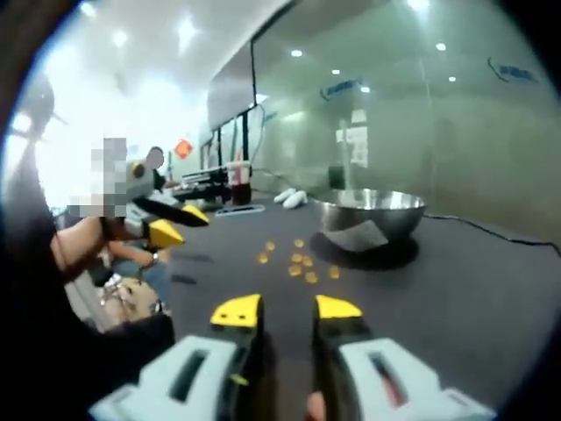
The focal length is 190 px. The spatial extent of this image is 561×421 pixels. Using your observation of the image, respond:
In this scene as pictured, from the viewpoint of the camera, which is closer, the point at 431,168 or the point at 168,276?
the point at 168,276

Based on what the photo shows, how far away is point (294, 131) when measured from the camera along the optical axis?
1.029 meters

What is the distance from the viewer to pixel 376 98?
22.34 inches

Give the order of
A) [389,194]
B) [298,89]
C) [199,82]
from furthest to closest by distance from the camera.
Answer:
1. [199,82]
2. [298,89]
3. [389,194]

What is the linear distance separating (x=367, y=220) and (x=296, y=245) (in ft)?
0.519

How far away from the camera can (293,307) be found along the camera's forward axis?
0.175 meters

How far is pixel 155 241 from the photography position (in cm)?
19.0

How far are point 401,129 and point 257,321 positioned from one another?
711 mm

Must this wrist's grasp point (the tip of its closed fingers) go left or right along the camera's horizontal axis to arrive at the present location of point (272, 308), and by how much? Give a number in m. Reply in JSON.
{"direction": "left", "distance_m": 0.028}

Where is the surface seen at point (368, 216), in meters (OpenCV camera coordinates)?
(0.095, 0.005, 0.203)

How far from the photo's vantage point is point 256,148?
4.842 ft

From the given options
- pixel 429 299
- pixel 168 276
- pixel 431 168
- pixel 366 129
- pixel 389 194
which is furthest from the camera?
pixel 366 129

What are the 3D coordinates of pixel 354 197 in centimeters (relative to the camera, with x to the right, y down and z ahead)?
(13.4, -2.9, 35.4)

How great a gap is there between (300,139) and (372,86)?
1.750 ft

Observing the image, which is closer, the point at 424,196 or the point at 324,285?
the point at 324,285

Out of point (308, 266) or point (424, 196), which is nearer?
point (308, 266)

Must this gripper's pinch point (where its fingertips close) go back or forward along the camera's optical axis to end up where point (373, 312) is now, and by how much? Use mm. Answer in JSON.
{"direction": "forward", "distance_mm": 23}

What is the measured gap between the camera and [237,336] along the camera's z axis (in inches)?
2.34

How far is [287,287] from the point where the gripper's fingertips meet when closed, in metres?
0.091

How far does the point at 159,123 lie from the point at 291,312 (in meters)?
4.121

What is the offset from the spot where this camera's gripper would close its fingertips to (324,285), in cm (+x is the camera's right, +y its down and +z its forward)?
(3.3, 3.4, 8.1)

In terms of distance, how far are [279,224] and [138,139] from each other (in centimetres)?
397.9

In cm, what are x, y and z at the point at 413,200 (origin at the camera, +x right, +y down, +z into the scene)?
(22.7, -2.2, 27.8)

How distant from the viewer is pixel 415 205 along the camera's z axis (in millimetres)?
264

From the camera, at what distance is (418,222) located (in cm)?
21.8

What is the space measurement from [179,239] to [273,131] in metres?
1.193

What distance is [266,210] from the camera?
24.98 inches
